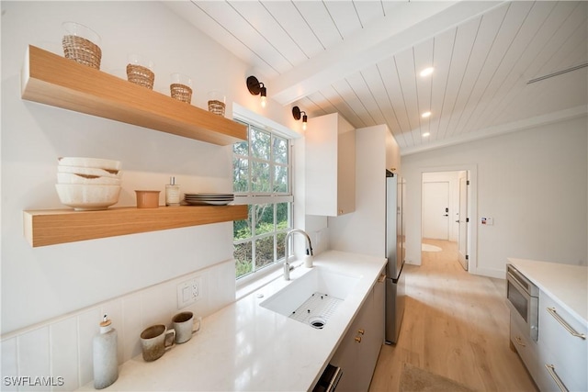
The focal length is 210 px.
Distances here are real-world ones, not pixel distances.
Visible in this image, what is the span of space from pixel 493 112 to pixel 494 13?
238cm

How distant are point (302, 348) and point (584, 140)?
526 centimetres

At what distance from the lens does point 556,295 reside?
1.34 meters

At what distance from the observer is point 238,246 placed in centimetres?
154

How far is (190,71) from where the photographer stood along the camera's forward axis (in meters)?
1.04

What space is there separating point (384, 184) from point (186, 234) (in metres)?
1.80

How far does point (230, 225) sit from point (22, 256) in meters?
0.76

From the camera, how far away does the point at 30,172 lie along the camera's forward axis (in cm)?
63

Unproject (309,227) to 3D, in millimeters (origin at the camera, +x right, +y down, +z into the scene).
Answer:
(152, 312, 2080)

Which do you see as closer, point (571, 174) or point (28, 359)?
point (28, 359)

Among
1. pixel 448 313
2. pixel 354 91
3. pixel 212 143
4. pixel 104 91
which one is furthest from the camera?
pixel 448 313

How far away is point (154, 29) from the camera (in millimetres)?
910

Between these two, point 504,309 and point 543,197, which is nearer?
point 504,309

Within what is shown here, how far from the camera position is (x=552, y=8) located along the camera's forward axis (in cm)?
118

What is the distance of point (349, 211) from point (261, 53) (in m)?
1.51

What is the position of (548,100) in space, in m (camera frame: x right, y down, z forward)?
(3.28, -1.23, 2.68)

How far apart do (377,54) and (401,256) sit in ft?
6.95

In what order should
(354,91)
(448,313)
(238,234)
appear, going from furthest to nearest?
(448,313), (354,91), (238,234)

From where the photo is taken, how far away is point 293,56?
4.35 feet

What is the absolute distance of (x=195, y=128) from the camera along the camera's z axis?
850mm

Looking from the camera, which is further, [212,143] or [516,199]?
[516,199]

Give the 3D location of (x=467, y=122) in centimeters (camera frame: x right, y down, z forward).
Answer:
(264, -112, 317)

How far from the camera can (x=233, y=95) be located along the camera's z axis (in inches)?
49.9
